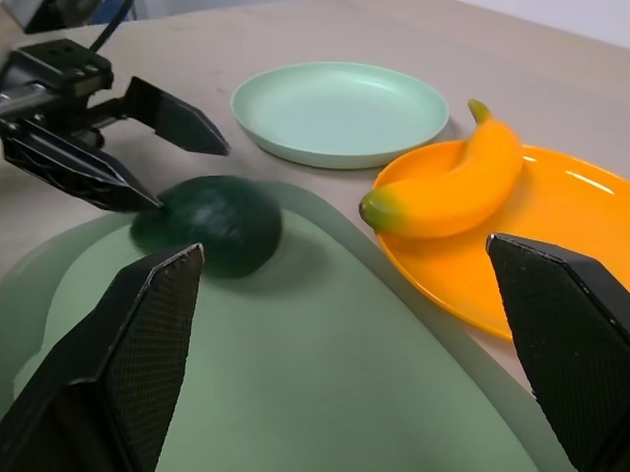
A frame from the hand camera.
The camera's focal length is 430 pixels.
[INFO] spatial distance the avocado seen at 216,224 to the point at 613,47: 64.3 cm
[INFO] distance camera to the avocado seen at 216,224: 20.8 cm
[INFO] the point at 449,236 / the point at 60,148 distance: 21.7 cm
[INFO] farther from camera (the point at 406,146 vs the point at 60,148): the point at 406,146
